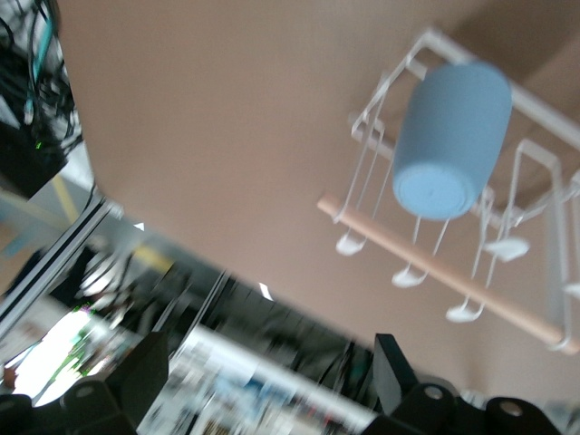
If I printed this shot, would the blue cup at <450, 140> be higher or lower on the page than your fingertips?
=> In the shot, the blue cup at <450, 140> appears higher than the fingertips.
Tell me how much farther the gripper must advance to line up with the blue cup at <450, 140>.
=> Estimated 2.5 inches.
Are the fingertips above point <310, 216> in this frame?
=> No.
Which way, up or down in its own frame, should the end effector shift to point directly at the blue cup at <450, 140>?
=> Move up.
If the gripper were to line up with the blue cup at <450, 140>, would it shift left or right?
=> Should be right.
